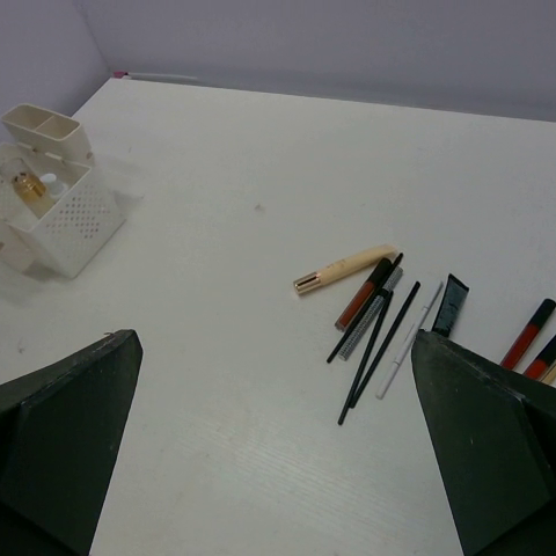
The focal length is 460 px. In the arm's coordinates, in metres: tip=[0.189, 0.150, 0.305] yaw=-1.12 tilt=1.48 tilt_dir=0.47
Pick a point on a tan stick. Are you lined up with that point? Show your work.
Tan stick: pixel (344, 268)
Where the gripper would land if lowered straight down: (343, 503)
Gap right in the image ≈ 0.022 m
Gap up in the image ≈ 0.245 m
Image right, in the arm's axes = (cos(yaw), sin(yaw)) = (cos(-1.12), sin(-1.12)) = (0.436, -0.900)
Image up, in the arm's axes = (-sin(yaw), cos(yaw)) = (0.900, 0.436)
Move = gap right * image right + gap up * image up = 0.022 * (0.436, -0.900) + 0.245 * (0.900, 0.436) = (0.230, 0.087) m
New position = tip + move = (0.189, 0.150) + (0.230, 0.087) = (0.419, 0.237) m
Length of the move = sqrt(0.230^2 + 0.087^2) = 0.246 m
Lined up (within 0.02 m)? 0.246 >= 0.02, so no
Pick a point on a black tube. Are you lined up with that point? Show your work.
Black tube: pixel (451, 304)
Where the gripper would land if lowered straight down: (343, 503)
Gap right in the image ≈ 0.126 m
Gap up in the image ≈ 0.183 m
Image right, in the arm's axes = (cos(yaw), sin(yaw)) = (cos(-1.12), sin(-1.12)) = (0.436, -0.900)
Image up, in the arm's axes = (-sin(yaw), cos(yaw)) = (0.900, 0.436)
Move = gap right * image right + gap up * image up = 0.126 * (0.436, -0.900) + 0.183 * (0.900, 0.436) = (0.220, -0.034) m
New position = tip + move = (0.189, 0.150) + (0.220, -0.034) = (0.409, 0.116) m
Length of the move = sqrt(0.220^2 + (-0.034)^2) = 0.223 m
Lined up (within 0.02 m)? 0.223 >= 0.02, so no
